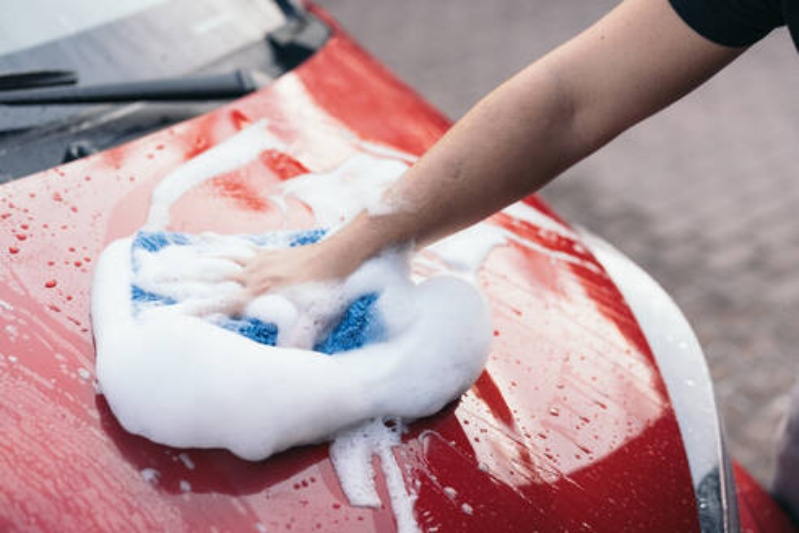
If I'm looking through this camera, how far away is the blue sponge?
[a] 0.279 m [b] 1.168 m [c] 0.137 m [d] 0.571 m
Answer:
b
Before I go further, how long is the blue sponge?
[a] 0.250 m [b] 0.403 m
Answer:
a
